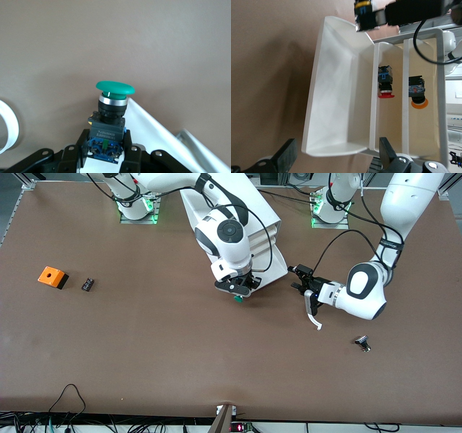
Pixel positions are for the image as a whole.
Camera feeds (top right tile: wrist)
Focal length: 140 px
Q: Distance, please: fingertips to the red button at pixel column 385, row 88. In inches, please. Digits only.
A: 8.2
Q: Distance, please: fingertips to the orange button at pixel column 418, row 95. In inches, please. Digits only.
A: 8.8
